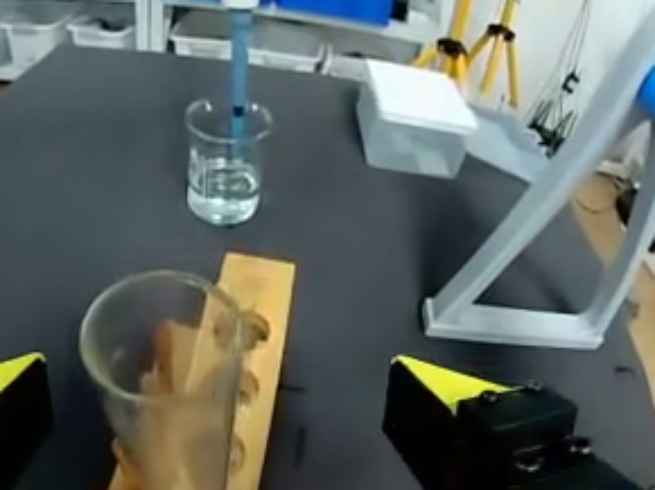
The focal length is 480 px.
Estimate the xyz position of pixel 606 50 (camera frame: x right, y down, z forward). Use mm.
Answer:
(1579, -962, 2116)

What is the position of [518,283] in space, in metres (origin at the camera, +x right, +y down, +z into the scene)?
(0.167, 0.036, 0.391)

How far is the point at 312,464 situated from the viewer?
24.9 cm

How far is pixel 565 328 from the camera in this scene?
0.34 m

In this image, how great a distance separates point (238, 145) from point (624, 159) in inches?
108.76

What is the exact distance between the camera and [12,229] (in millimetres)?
314

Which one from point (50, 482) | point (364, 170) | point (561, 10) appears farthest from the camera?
point (561, 10)

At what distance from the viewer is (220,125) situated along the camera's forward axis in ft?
1.17

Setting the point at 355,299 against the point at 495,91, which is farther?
the point at 495,91

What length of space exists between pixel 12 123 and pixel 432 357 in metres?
0.46

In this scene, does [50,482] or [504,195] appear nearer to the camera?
[50,482]

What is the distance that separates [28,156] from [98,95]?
5.45 inches

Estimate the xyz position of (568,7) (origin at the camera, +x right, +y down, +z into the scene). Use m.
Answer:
(1.288, -1.117, 1.981)

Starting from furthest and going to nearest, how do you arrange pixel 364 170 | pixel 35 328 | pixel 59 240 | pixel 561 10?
pixel 561 10
pixel 364 170
pixel 59 240
pixel 35 328

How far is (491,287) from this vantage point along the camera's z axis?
15.02 inches

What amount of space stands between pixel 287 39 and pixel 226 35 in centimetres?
25.9

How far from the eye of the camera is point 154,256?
33.2 centimetres

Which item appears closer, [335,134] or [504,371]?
[504,371]

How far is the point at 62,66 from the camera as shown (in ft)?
1.72

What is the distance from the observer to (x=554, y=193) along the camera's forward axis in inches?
9.90

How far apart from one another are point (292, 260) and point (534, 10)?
2.27 meters

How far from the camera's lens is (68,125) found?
429 millimetres

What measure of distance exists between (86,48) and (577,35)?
237.0cm
